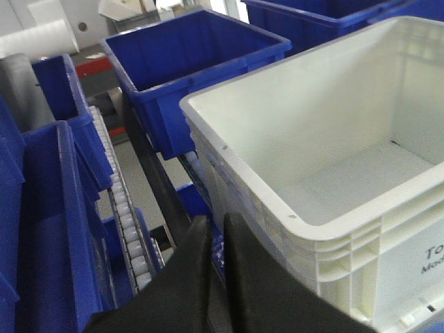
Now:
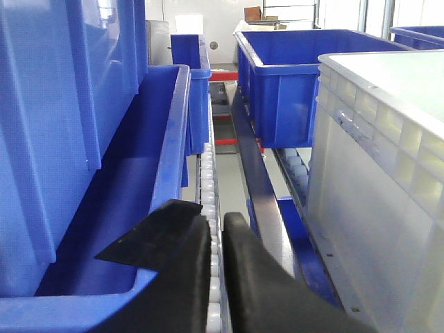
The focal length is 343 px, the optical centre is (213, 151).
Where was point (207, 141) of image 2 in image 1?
[112, 172]
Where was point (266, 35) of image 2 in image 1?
[131, 37]
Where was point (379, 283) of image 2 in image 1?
hidden
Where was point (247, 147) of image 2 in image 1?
[150, 169]
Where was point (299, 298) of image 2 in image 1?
on the gripper
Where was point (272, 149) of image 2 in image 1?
[175, 156]
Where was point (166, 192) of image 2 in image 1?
[86, 311]
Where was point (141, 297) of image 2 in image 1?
on the gripper
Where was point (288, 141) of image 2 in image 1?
[184, 148]
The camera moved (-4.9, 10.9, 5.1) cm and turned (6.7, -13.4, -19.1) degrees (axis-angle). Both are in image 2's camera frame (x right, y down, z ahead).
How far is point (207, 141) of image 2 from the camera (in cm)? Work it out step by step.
Match in image 1: (112, 172)
Lens distortion: small
Without the rotation = (112, 172) rotated by (-6.7, 13.4, 19.1) degrees = (185, 190)
Parallax in y = 190 - 141 = 49 px
Pixels from centre = 190 - 151 = 39 px
Depth = (focal length * move down - pixels from centre * move ahead) / parallax = (343 * 10.9 - 39 * 5.1) / 49 = (3738.7 - 198.9) / 49 = 3539.8 / 49 = 72.2 cm
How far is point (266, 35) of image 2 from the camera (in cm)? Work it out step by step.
Match in image 1: (131, 37)
Lens distortion: small
Without the rotation = (131, 37) rotated by (-6.7, 13.4, 19.1) degrees = (246, 75)
Parallax in y = 75 - 35 = 40 px
Pixels from centre = 75 - 151 = -76 px
Depth = (focal length * move down - pixels from centre * move ahead) / parallax = (343 * 10.9 - (-76) * 5.1) / 40 = (3738.7 - (-387.6)) / 40 = 4126.3 / 40 = 103.2 cm
